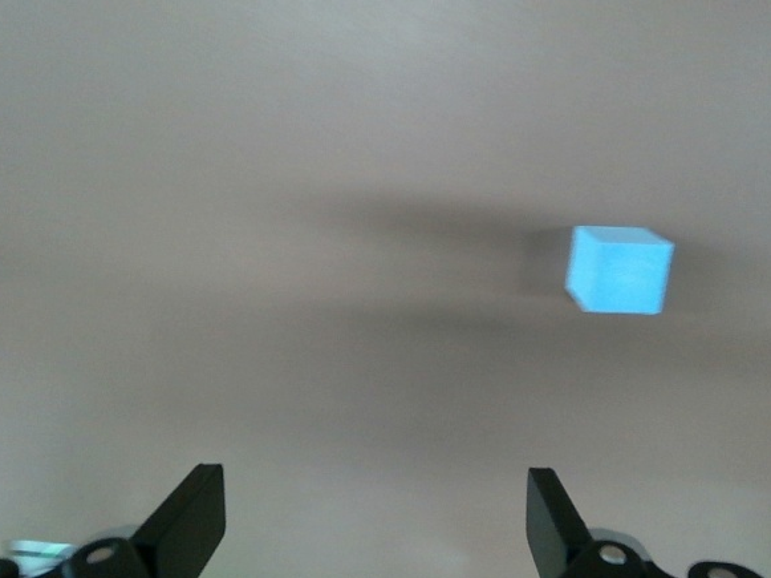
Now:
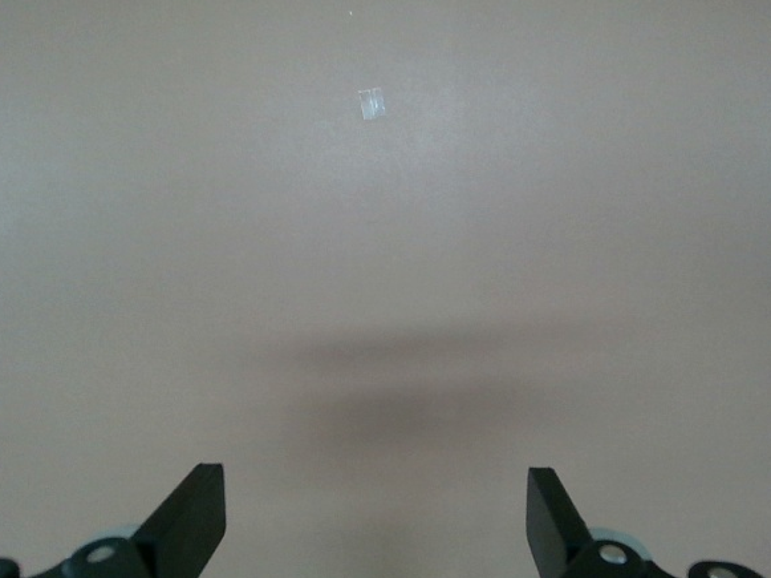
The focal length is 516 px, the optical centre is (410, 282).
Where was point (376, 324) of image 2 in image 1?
[54, 224]
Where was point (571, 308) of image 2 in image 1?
[287, 247]
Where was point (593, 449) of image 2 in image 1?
[301, 403]
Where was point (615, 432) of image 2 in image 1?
[325, 390]
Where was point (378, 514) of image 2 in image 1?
[64, 429]
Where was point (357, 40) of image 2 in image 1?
out of view
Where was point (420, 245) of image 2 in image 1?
[106, 136]
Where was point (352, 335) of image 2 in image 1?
[26, 231]
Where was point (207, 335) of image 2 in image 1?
out of view
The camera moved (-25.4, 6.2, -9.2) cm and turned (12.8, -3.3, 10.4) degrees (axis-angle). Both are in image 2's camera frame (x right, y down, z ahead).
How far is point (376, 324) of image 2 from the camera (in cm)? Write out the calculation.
Same point in image 1: (54, 224)
Lens distortion: small
Without the rotation = (54, 224) rotated by (-12.8, 3.3, -10.4) degrees = (98, 400)
Disparity in x = 98 − 376 = -278 px
Pixels from centre = 98 − 410 = -312 px
Depth = (focal length × move right − pixels from centre × move ahead) ÷ disparity = (516 × (-25.4) − (-312) × (-9.2)) ÷ (-278) = (-13106.4 − 2870.4) ÷ (-278) = -15976.8 ÷ (-278) = 57.5 cm
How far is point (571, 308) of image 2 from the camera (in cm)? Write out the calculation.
Same point in image 1: (287, 247)
Lens distortion: small
Without the rotation = (287, 247) rotated by (-12.8, 3.3, -10.4) degrees = (323, 382)
Disparity in x = 323 − 571 = -248 px
Pixels from centre = 323 − 410 = -87 px
Depth = (focal length × move right − pixels from centre × move ahead) ÷ disparity = (516 × (-25.4) − (-87) × (-9.2)) ÷ (-248) = (-13106.4 − 800.4) ÷ (-248) = -13906.8 ÷ (-248) = 56.1 cm
